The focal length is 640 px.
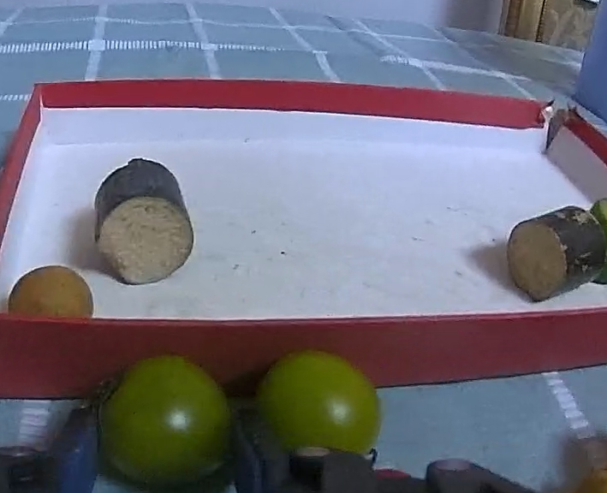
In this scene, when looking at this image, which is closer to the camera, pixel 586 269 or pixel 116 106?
pixel 586 269

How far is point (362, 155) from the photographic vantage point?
34.3 cm

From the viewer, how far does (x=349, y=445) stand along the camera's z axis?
5.90 inches

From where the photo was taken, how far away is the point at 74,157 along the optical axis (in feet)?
0.978

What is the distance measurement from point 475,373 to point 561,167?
0.218 m

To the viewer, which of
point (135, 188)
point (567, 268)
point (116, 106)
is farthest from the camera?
point (116, 106)

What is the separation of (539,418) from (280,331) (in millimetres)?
99

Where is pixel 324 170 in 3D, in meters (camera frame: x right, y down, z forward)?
(0.011, -0.038, 0.322)

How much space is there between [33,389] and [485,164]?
11.10 inches

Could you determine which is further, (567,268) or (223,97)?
(223,97)

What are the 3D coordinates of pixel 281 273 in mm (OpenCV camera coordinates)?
(-8, 10, 244)

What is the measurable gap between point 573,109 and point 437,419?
0.875 feet

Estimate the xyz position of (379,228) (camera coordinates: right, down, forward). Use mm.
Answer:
(34, -8, 284)

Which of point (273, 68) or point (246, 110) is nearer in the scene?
point (246, 110)

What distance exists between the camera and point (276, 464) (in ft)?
0.356

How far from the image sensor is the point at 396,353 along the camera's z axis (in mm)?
190

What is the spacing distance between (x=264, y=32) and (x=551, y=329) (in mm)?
433

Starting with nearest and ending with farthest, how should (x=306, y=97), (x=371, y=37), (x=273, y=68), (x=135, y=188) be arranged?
(x=135, y=188)
(x=306, y=97)
(x=273, y=68)
(x=371, y=37)

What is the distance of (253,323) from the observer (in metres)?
0.169

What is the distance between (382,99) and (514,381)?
189 mm

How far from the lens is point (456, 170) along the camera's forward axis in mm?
349

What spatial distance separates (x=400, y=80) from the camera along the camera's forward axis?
0.487 m

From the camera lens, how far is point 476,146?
0.375 meters
